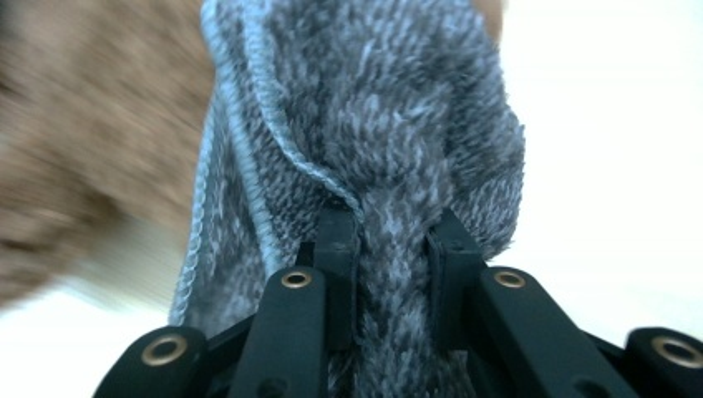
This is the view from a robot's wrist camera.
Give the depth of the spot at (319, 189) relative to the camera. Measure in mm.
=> 94 millimeters
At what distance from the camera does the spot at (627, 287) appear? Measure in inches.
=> 7.6 inches
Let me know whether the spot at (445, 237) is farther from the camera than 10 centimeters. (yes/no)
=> no
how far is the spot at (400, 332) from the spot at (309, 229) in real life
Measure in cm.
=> 3.4 centimeters
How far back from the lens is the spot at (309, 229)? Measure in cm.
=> 9.5 centimeters
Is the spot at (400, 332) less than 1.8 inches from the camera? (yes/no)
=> no
